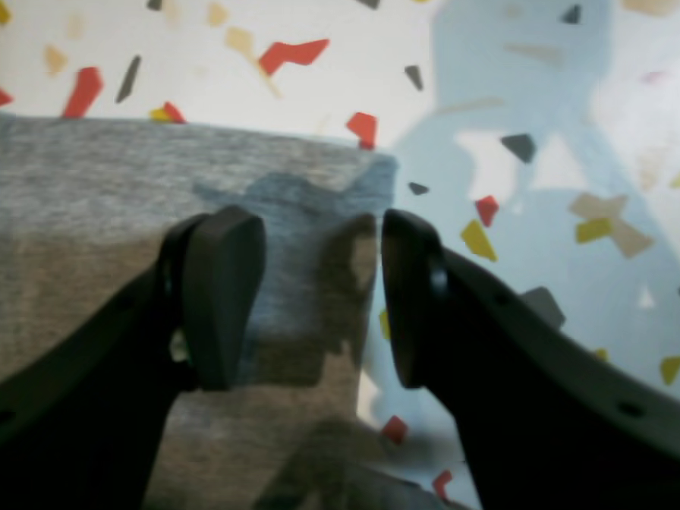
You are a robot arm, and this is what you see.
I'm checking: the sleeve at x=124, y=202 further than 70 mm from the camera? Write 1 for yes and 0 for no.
1
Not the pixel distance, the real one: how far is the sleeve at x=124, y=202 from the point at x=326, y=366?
9.0 cm
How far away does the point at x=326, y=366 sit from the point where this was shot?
14.1 cm
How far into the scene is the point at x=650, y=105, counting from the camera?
12.2 cm
